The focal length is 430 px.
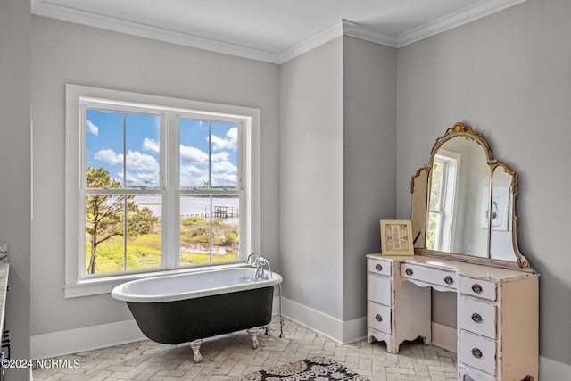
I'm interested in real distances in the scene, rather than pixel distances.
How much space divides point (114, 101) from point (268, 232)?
78.2 inches

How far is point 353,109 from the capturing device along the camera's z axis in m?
3.82

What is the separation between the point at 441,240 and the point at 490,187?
0.62 meters

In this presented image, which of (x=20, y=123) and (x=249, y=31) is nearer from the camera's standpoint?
(x=20, y=123)

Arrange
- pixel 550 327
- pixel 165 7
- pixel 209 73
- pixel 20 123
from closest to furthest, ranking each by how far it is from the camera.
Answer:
pixel 20 123 < pixel 550 327 < pixel 165 7 < pixel 209 73

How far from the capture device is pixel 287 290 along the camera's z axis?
178 inches

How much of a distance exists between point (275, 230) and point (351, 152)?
4.32ft

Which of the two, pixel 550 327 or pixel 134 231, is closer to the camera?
pixel 550 327

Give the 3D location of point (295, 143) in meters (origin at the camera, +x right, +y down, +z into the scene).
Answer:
(0.11, -0.49, 4.39)

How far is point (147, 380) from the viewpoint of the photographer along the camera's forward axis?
3.02 m

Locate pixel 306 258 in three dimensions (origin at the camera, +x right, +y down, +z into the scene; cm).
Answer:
(21, 67, 424)

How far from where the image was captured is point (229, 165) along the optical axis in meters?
4.48

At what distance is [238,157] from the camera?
4523mm

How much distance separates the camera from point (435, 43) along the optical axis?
3.74m

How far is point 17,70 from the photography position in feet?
7.75

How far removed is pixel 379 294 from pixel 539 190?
1.45m

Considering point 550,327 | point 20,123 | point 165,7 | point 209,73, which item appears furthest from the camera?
point 209,73

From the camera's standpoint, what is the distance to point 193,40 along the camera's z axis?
13.2 feet

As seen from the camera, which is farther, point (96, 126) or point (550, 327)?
point (96, 126)

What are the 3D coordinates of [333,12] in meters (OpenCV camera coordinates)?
(0.39, -1.47, 3.53)

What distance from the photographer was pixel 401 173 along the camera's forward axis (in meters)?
4.05

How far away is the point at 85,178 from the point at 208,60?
5.21ft

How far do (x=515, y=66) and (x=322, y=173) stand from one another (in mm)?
1770
